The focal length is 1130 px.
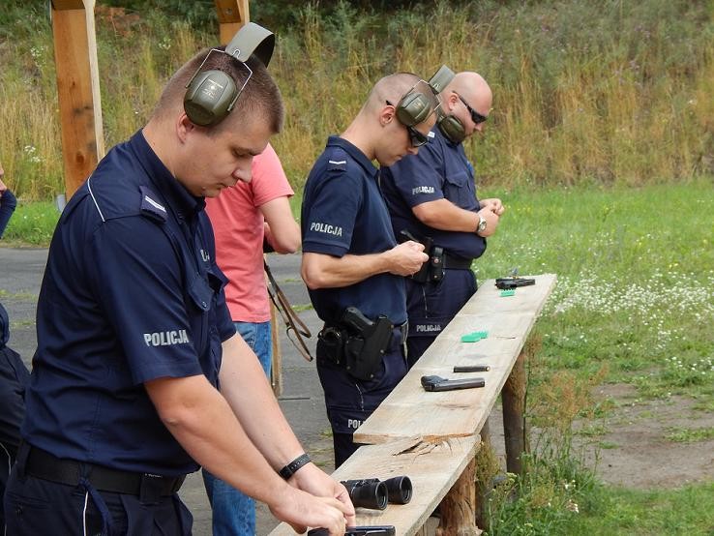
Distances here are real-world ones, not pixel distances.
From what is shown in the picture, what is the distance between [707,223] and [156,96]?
954cm

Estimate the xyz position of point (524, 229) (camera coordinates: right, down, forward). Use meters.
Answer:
(1.86, -0.42, 12.54)

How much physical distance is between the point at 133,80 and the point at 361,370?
1531cm

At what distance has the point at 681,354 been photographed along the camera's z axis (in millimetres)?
8406

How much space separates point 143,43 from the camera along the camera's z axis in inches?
778

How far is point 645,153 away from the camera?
53.2ft

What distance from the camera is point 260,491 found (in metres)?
2.47

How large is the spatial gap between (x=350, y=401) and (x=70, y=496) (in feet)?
6.80

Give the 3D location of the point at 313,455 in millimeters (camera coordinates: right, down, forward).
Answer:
(-250, 1089, 6582)

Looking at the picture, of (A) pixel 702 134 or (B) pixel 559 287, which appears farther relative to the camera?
(A) pixel 702 134

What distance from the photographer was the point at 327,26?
20031 mm

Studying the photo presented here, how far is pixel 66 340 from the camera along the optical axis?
2.42 metres

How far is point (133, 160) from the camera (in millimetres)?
2492

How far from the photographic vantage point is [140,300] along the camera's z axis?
2342 millimetres

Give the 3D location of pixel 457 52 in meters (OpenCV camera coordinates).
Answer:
(1.63, -3.50, 18.39)

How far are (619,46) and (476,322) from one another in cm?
1344

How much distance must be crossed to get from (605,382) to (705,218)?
5.33 meters

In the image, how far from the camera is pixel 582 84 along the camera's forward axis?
17.6 m

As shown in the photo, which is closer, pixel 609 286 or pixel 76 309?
pixel 76 309

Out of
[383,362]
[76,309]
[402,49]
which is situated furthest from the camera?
[402,49]

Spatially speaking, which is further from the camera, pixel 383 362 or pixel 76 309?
pixel 383 362

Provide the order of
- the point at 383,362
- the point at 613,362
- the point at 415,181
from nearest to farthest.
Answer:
1. the point at 383,362
2. the point at 415,181
3. the point at 613,362

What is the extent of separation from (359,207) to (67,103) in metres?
1.64
